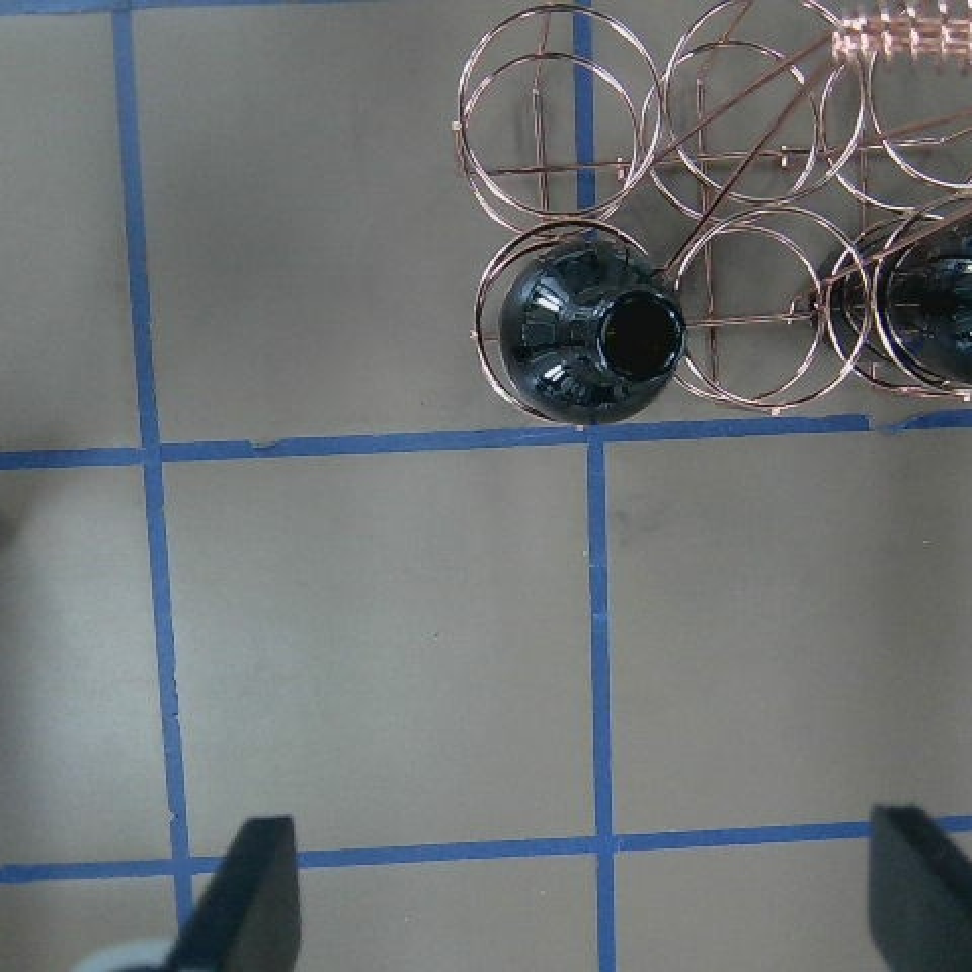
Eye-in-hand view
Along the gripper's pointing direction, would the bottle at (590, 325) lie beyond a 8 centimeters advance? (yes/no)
Yes.
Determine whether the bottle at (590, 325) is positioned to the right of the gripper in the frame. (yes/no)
Yes.
